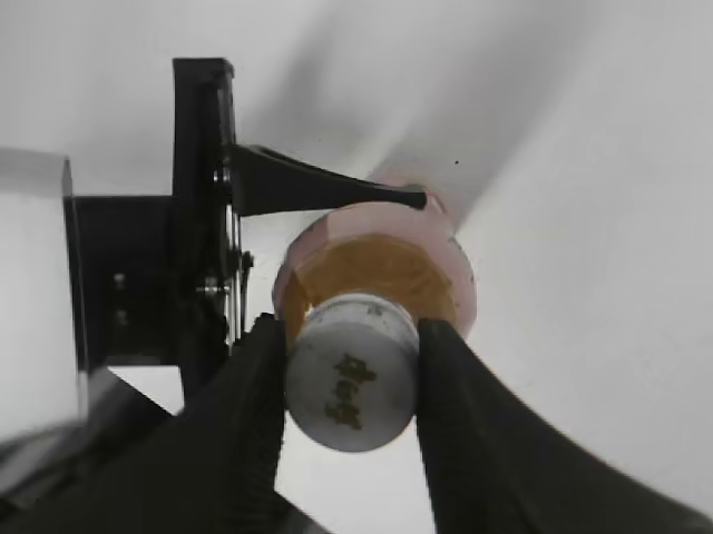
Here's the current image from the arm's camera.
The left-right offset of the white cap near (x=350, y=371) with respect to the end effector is 0.1 cm to the left.
